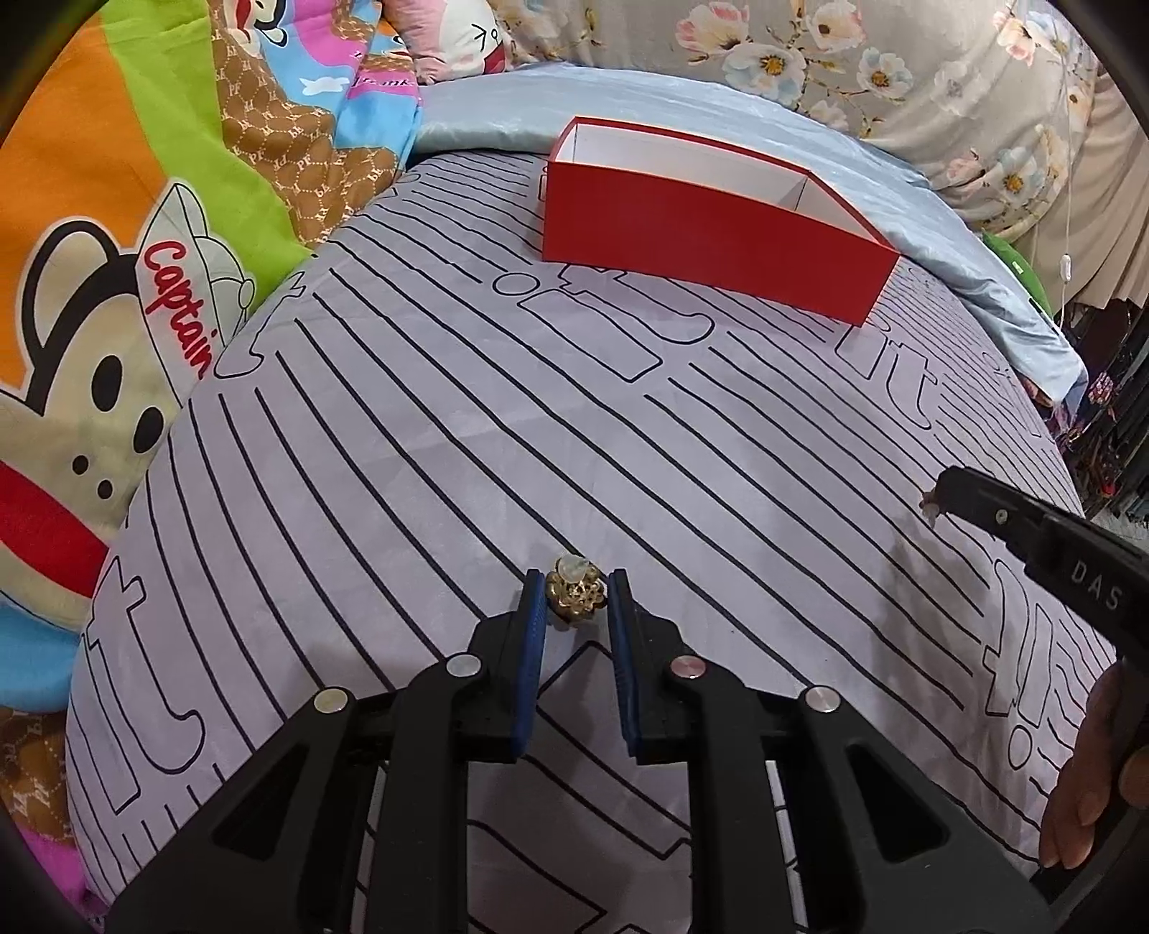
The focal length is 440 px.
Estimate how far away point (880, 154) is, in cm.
76.9
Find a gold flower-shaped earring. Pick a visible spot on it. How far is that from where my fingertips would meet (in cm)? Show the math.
Where the fingertips would meet: pixel (574, 582), depth: about 13.1 cm
Gold flower-shaped earring: pixel (576, 591), depth: about 12.2 cm
Ahead = object depth - fingertip depth = 12.2 - 13.1 = -0.9 cm
Right of the fingertips: about 0.1 cm
Down from the fingertips: about 0.1 cm
Straight-line distance = sqrt(ahead^2 + right^2 + down^2) = sqrt((-0.9)^2 + 0.1^2 + 0.1^2) = 0.9 cm
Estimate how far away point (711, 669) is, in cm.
7.4
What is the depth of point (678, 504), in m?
0.159
